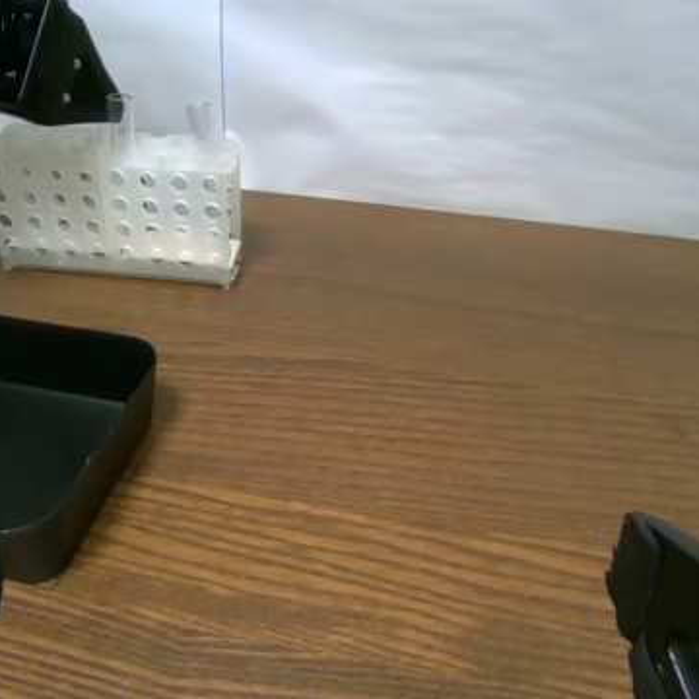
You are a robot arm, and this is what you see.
- the test tube located at (x=119, y=99) left-right relation to gripper: left
- the white perforated rack located at (x=115, y=200) forward distance from tips along the approach axis: 349 mm
- TCP to the test tube located at (x=119, y=99) along tool axis: 370 mm
